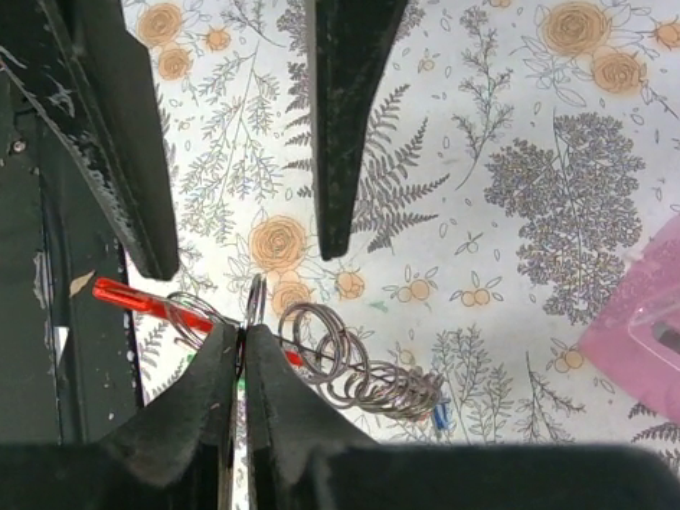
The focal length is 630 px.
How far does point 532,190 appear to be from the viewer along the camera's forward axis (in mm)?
409

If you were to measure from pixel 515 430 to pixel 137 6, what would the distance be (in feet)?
1.392

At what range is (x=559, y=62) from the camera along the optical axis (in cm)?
42.7

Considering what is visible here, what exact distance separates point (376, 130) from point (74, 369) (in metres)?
0.272

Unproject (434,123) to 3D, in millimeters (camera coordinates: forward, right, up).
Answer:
(430, 61, 88)

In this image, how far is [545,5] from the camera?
438 mm

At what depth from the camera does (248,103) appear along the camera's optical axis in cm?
45.7

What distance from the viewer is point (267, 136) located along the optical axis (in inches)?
17.64

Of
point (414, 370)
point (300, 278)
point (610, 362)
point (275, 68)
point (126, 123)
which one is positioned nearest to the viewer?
point (126, 123)

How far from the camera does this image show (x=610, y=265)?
390 millimetres

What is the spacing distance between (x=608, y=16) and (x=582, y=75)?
0.044 meters

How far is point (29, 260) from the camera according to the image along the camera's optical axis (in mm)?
451

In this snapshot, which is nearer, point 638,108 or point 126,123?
point 126,123

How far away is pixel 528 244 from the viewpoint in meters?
0.401

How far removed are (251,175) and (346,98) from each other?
1.108 ft

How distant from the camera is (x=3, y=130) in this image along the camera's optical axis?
484mm

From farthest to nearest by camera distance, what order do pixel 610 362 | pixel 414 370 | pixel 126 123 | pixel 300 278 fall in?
1. pixel 300 278
2. pixel 414 370
3. pixel 610 362
4. pixel 126 123

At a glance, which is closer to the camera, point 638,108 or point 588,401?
point 588,401

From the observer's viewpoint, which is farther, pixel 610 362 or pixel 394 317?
pixel 394 317

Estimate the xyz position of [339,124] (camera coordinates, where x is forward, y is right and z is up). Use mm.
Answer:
(116, -1, 24)

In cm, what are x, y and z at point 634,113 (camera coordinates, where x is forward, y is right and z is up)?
(41.1, 17.7, 8.7)

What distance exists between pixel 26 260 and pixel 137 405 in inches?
5.86

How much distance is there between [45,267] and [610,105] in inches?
15.88
